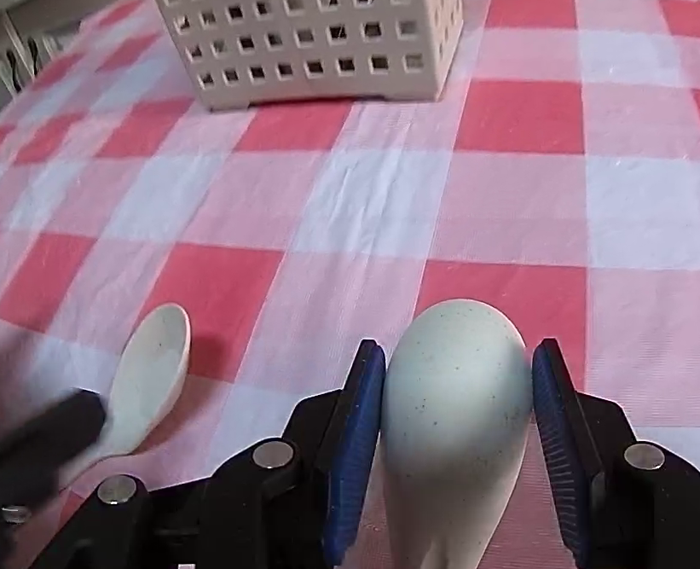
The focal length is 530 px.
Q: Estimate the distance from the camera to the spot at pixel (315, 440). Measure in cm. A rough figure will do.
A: 9
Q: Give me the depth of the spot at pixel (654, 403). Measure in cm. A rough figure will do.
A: 13
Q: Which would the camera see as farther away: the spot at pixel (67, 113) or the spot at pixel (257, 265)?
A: spot at pixel (67, 113)
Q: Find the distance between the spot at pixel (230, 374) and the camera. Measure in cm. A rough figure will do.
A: 18
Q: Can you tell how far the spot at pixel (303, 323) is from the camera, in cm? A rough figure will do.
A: 18
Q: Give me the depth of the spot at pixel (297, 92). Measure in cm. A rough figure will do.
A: 26
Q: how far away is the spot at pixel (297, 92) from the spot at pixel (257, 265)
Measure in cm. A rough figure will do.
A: 11
